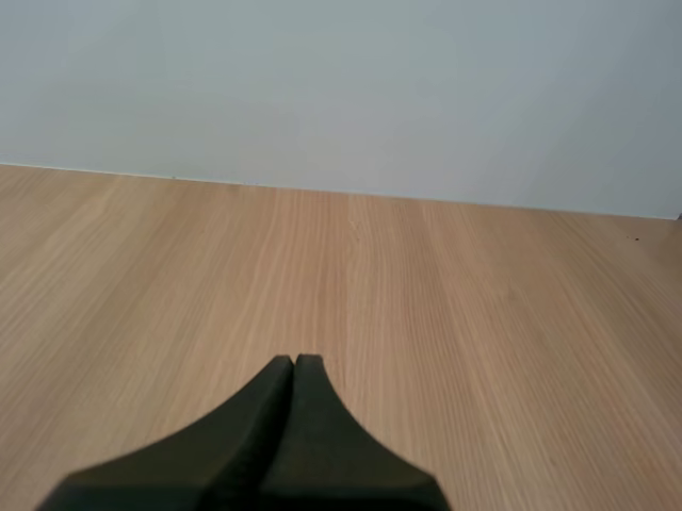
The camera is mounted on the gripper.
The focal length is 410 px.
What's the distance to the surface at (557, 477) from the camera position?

roughly 22.9 cm

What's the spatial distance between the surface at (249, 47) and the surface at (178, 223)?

roughly 18.2 cm

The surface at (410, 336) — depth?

roughly 30.7 cm

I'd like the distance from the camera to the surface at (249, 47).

roughly 39.1 cm

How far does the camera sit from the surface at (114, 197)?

roughly 43.0 cm

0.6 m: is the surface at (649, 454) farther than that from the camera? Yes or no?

no

